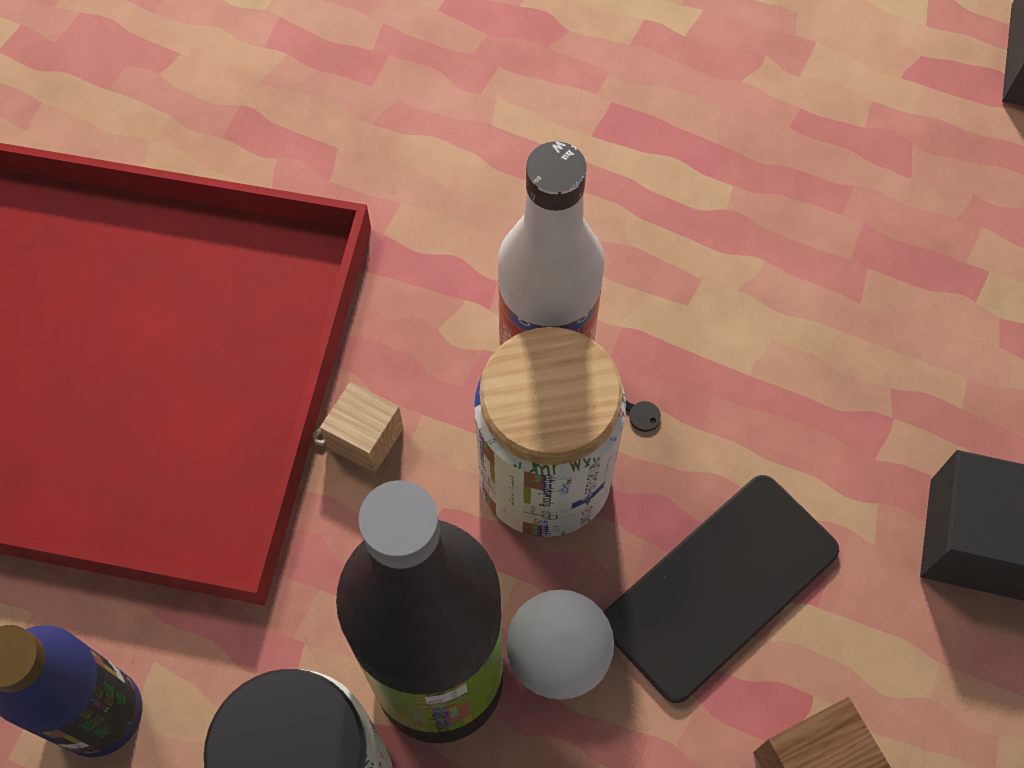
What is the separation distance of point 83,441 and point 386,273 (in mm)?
226

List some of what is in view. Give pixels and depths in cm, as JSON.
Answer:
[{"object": "phone", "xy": [719, 587], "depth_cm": 77.3}]

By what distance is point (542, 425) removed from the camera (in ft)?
2.229

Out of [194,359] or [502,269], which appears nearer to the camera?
[502,269]

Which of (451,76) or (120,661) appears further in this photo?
(451,76)

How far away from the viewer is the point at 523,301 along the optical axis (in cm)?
70.8

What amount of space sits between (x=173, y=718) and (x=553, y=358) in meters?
0.310

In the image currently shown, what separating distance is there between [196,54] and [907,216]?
0.529 meters

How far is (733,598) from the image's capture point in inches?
30.33

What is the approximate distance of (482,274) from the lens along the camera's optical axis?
87.2 cm

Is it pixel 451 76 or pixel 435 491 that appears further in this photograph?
pixel 451 76

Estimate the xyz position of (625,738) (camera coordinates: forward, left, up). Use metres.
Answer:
(0.745, -0.066, -0.207)

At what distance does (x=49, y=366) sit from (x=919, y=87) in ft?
2.113

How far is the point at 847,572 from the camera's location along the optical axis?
0.786m

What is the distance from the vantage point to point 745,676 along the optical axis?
0.759 metres

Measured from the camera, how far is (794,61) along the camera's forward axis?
946 mm

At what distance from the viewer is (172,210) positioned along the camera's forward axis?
2.918ft

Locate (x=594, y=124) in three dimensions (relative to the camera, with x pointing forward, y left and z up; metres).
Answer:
(0.923, -0.060, 0.187)
